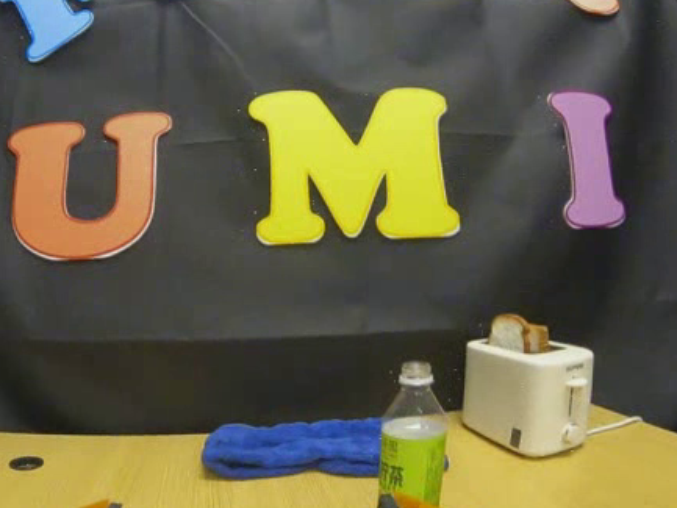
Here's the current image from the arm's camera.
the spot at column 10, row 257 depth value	71.5 centimetres
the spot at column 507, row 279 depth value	81.1 centimetres
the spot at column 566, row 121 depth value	83.4 centimetres
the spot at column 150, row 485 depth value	52.7 centimetres
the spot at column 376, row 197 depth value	80.7 centimetres
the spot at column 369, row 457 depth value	58.8 centimetres
